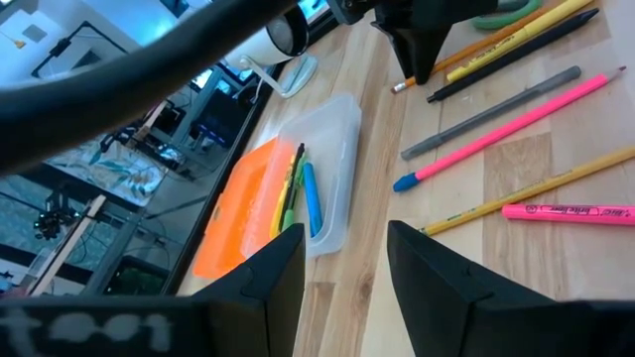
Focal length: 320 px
### For a vector drawn from the yellow pencil seen at 616,158 to the blue pen seen at 308,169 in image coordinates, does its horizontal component point right or left?
Left.

### If the blue pen seen at 308,169 gets picked up only if it is not closer to the camera than the pink highlighter seen at 593,214, does the blue pen seen at 308,169 get picked up?
Yes.

### Looking through the back of a transparency of this image, is the blue pen seen at 308,169 on the right or left of the yellow pencil seen at 616,158?
Right.

### Suppose the pink highlighter seen at 593,214 and the blue pen seen at 308,169 traded spots. Would the pink highlighter seen at 593,214 then be nearer the camera than the blue pen seen at 308,169?
No.

